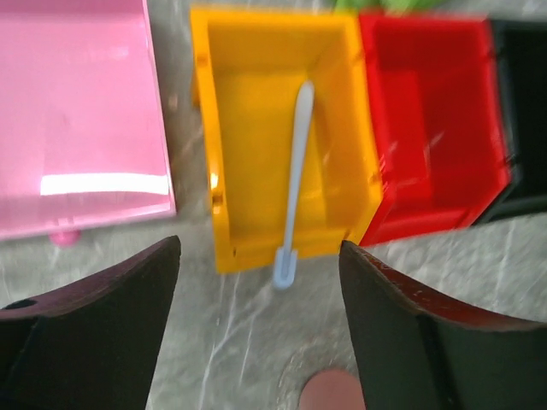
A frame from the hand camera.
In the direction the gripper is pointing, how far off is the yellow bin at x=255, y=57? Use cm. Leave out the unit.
18.2
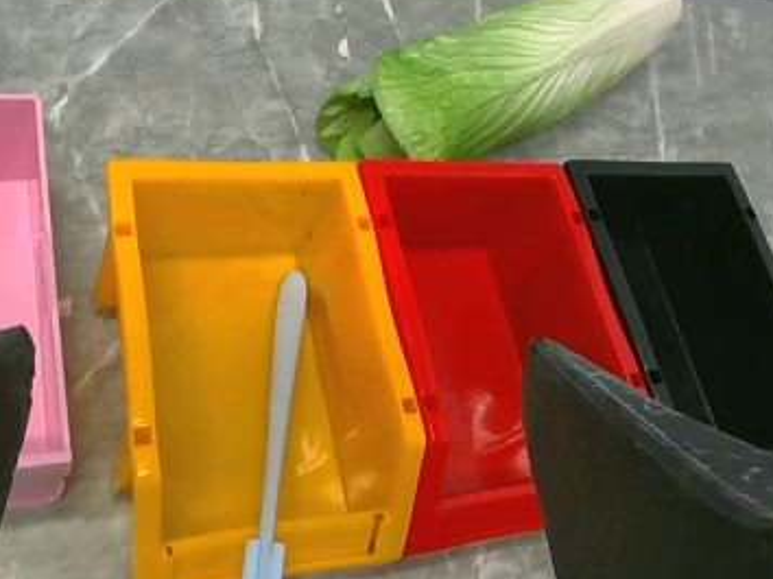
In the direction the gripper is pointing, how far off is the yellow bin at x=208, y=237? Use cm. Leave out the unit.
20.0
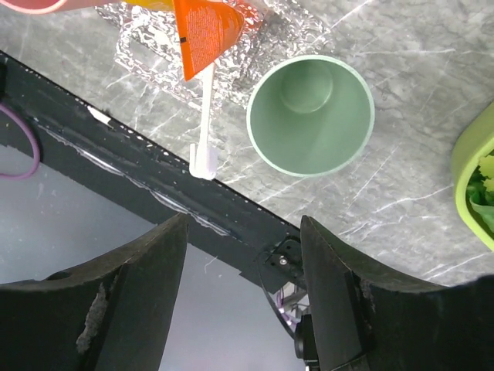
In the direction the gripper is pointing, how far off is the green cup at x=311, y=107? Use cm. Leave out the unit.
19.5
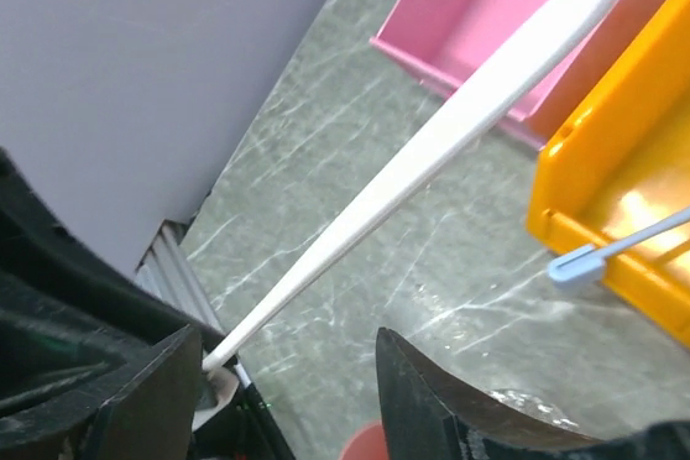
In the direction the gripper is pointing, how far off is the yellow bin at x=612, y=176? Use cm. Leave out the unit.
16.4
